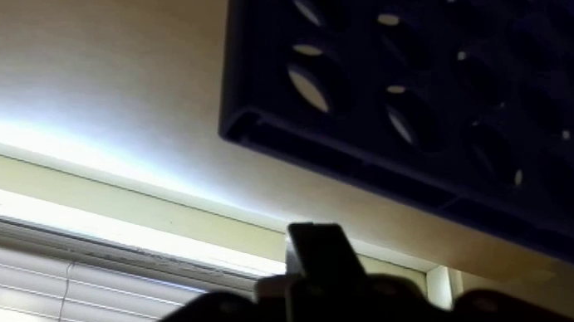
Question: Need the farther of point (171, 307) and point (330, 131) from the camera.
1. point (171, 307) 2. point (330, 131)
Answer: 1

Question: Looking at this photo, is point (151, 177) farther from the camera than point (491, 5)?
1. No 2. Yes
Answer: 2

Question: So how far away from us is point (114, 180) in this picture?
1. 26.9in 2. 45.3in
Answer: 1

Question: Find the depth of point (223, 172).
1. 25.1in 2. 11.8in
Answer: 1

Question: Quick check: how far is point (491, 5) from point (223, 172)?
1. 28.3in 2. 16.2in
Answer: 2

